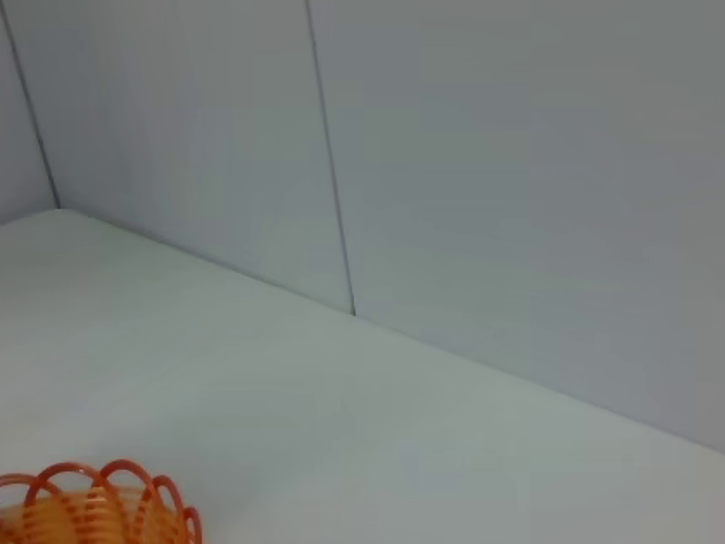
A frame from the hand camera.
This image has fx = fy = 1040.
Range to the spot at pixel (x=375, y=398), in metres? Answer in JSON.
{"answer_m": 0.538}
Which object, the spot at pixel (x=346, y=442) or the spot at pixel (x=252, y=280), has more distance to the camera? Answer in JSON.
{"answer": "spot at pixel (x=252, y=280)"}
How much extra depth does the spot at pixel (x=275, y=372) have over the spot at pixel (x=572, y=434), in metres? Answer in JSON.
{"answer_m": 0.090}
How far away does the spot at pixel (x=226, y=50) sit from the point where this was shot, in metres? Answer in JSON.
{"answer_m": 0.614}
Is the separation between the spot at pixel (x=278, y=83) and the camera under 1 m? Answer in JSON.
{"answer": true}
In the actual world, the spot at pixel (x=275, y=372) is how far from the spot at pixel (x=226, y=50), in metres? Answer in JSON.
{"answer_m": 0.191}
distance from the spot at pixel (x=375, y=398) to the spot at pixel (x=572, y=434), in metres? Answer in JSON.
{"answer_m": 0.104}
